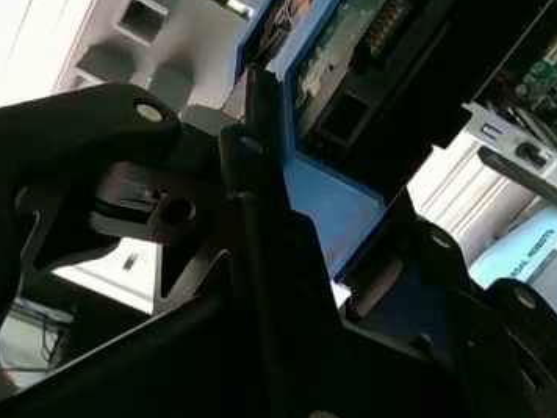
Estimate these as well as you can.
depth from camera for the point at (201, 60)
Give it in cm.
46.4
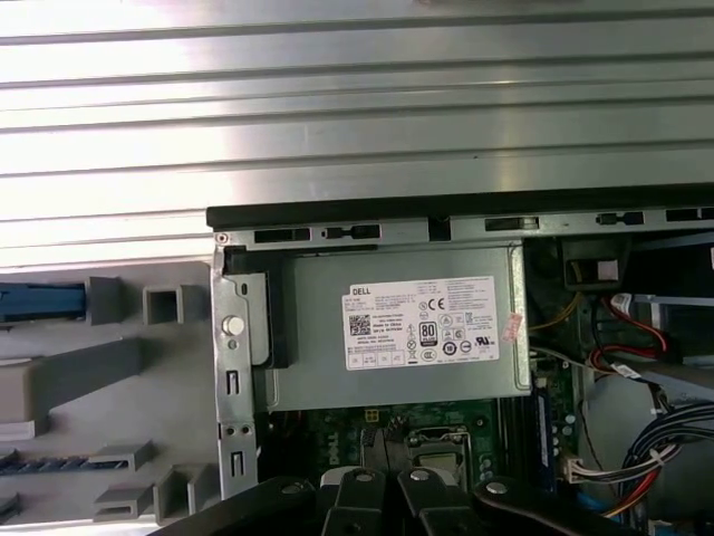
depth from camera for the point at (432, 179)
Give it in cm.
38.3
